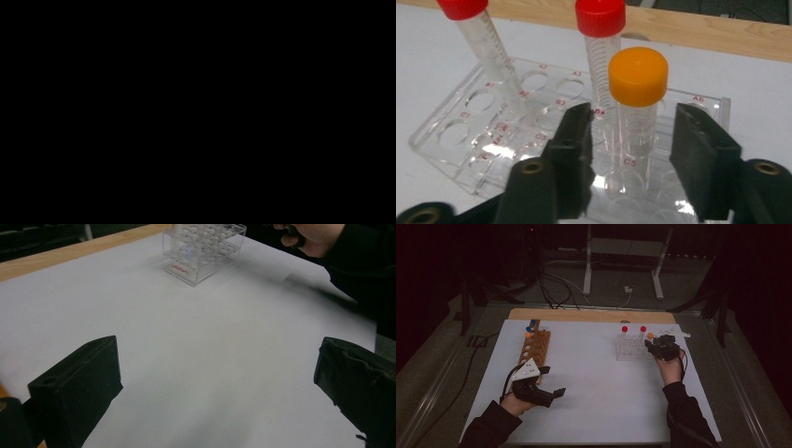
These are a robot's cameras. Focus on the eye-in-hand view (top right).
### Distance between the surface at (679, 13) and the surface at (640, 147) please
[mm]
The distance is about 288mm.

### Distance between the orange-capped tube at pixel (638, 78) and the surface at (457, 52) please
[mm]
The distance is about 284mm.

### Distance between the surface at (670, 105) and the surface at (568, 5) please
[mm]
The distance is about 298mm.

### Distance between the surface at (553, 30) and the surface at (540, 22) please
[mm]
The distance is about 62mm.

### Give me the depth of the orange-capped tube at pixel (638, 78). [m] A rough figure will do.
Approximately 0.08m.

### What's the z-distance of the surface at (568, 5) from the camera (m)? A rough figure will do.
It's roughly 0.38m from the lens.

